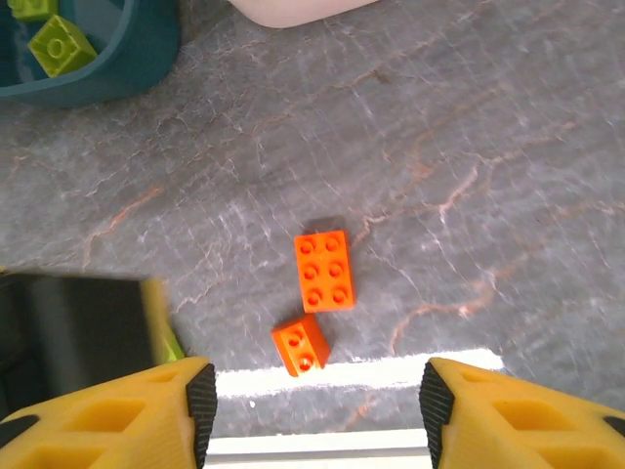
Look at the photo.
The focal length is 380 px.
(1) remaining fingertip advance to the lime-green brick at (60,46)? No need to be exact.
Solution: 23 cm
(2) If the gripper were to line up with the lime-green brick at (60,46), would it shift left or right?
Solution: left
